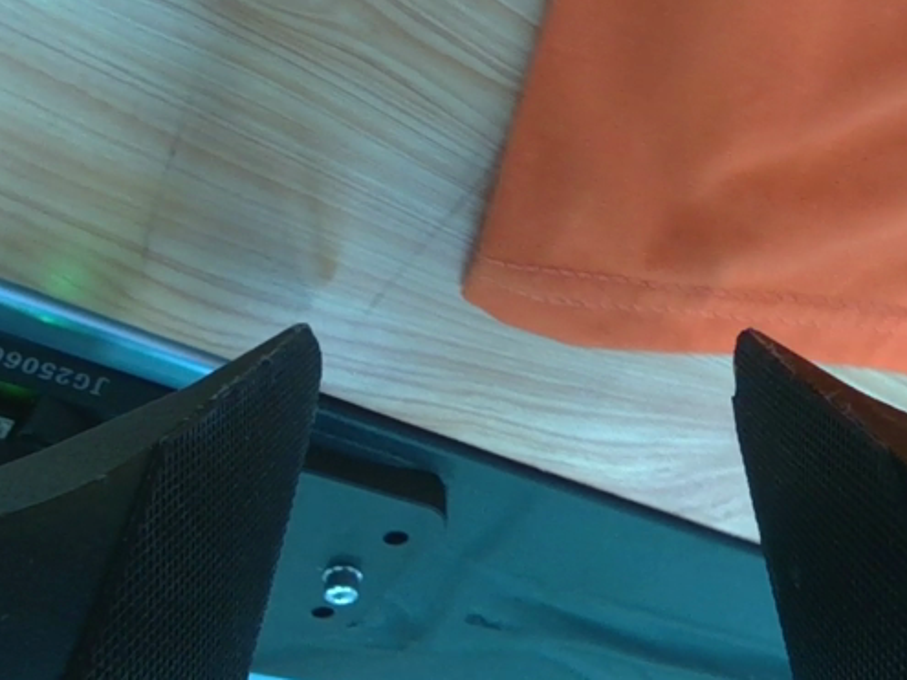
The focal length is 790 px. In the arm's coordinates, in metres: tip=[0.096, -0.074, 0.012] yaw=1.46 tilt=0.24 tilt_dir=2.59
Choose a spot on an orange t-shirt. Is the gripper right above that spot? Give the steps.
Orange t-shirt: at (904, 134)
Where the gripper would land: (516, 292)
Error right in the image ≈ 0.073 m
Error up in the image ≈ 0.032 m
Image right, in the arm's axes = (cos(yaw), sin(yaw)) = (cos(1.46), sin(1.46)) = (0.111, 0.994)
Image up, in the arm's axes = (-sin(yaw), cos(yaw)) = (-0.994, 0.111)
Move = error right × image right + error up × image up = 0.073 × (0.111, 0.994) + 0.032 × (-0.994, 0.111) = (-0.024, 0.076) m
New position = tip + move = (0.096, -0.074) + (-0.024, 0.076) = (0.072, 0.002) m
Length of the move = √((-0.024)² + 0.076²) = 0.080 m
Lined up (within 0.02 m)? 0.080 ≥ 0.02, so no
